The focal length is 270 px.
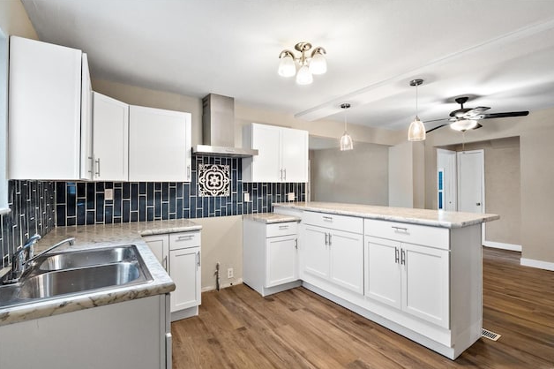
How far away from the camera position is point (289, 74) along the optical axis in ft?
6.46

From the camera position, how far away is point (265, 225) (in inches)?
124

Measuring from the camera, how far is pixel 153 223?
2.77 metres

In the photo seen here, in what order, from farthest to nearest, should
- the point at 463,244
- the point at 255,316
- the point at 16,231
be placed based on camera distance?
the point at 255,316, the point at 463,244, the point at 16,231

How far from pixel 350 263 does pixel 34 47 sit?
9.27 ft

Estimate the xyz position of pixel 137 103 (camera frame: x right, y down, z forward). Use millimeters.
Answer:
(-1524, -881, 2943)

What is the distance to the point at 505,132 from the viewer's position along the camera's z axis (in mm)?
4514

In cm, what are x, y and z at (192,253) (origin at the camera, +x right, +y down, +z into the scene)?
(-82, 68, 264)

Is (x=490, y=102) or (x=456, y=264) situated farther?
(x=490, y=102)

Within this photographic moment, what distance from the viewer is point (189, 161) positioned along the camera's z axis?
9.51 ft

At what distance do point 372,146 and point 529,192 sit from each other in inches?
108

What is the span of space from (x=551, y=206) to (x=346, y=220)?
3680 millimetres

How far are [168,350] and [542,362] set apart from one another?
2.56 metres

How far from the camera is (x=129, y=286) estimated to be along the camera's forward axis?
3.73 ft

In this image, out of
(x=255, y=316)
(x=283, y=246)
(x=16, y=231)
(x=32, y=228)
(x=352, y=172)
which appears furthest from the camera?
(x=352, y=172)

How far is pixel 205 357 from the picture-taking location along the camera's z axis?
6.70 feet

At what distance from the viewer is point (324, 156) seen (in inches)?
297

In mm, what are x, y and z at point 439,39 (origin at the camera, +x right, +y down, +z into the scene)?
(1224, -1091, 2011)

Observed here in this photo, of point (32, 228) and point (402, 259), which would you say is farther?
point (402, 259)

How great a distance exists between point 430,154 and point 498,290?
9.99ft

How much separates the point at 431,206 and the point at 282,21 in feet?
17.1

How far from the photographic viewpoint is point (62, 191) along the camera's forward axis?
8.41 feet

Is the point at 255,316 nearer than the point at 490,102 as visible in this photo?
Yes
